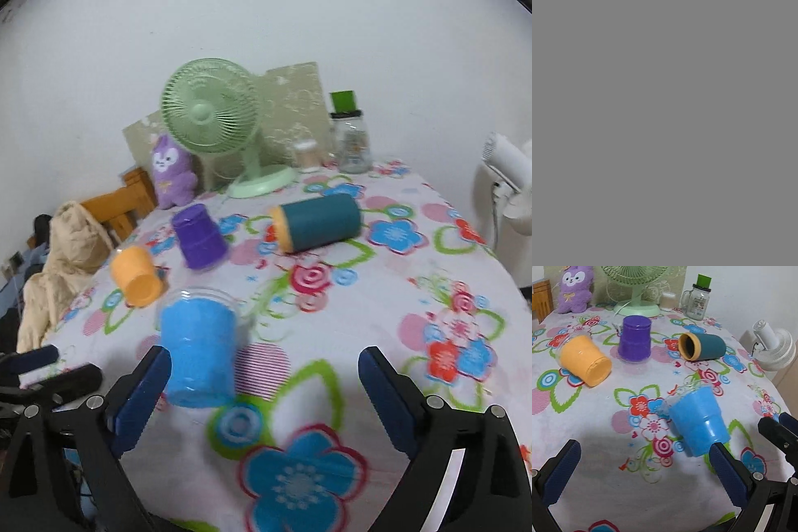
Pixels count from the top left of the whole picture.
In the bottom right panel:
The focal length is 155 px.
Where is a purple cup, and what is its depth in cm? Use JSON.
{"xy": [634, 339], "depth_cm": 26.4}
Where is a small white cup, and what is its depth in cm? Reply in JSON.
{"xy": [667, 301], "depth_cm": 52.0}
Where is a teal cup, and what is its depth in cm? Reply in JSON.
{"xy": [702, 346], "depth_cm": 29.3}
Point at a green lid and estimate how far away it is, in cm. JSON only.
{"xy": [704, 281], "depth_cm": 41.2}
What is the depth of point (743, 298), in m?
0.56
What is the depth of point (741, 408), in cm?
25.5
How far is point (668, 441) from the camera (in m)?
0.20
